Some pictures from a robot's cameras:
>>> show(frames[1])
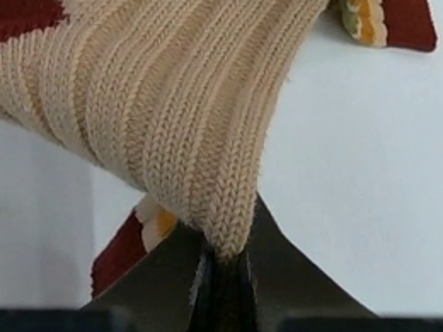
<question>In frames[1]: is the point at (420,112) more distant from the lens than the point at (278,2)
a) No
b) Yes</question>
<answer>b) Yes</answer>
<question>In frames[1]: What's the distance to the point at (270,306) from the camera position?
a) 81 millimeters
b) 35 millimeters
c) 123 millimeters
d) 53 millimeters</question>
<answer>a) 81 millimeters</answer>
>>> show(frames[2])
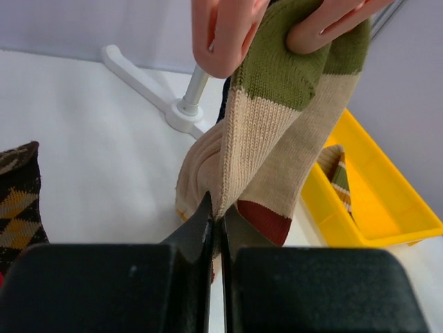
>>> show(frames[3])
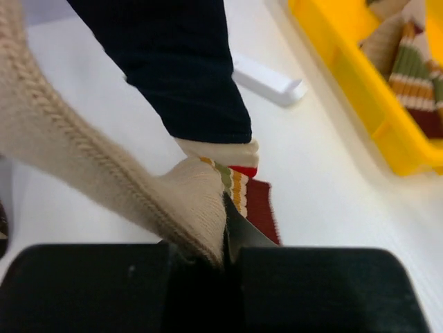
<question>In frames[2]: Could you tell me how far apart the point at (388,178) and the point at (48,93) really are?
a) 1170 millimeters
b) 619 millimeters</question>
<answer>b) 619 millimeters</answer>
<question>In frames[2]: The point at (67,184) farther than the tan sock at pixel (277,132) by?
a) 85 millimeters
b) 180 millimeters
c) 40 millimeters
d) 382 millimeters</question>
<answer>b) 180 millimeters</answer>
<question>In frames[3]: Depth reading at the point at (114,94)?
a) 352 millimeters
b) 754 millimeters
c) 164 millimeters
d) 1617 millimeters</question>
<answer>a) 352 millimeters</answer>
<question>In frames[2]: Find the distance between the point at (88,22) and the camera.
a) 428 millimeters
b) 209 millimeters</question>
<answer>a) 428 millimeters</answer>
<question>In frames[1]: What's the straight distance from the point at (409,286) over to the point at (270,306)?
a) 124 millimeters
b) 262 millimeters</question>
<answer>b) 262 millimeters</answer>
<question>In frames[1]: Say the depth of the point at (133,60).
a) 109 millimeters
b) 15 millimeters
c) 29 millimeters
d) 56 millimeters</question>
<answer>a) 109 millimeters</answer>
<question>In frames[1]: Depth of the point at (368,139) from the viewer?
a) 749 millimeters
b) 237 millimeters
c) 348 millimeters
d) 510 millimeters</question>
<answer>c) 348 millimeters</answer>
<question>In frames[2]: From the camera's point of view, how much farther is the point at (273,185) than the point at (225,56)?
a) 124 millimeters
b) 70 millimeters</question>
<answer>b) 70 millimeters</answer>
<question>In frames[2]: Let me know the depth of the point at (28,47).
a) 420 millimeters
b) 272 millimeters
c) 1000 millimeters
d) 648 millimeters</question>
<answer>a) 420 millimeters</answer>
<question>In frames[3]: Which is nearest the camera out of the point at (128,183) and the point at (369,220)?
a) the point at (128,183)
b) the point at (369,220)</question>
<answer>a) the point at (128,183)</answer>
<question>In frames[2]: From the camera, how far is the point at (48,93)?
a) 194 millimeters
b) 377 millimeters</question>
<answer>b) 377 millimeters</answer>
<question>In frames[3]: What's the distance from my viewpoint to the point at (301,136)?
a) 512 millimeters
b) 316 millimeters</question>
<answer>b) 316 millimeters</answer>
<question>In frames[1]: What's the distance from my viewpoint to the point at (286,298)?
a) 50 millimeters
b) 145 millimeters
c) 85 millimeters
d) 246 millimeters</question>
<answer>c) 85 millimeters</answer>
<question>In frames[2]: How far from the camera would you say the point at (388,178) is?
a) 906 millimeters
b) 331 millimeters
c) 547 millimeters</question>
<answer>c) 547 millimeters</answer>
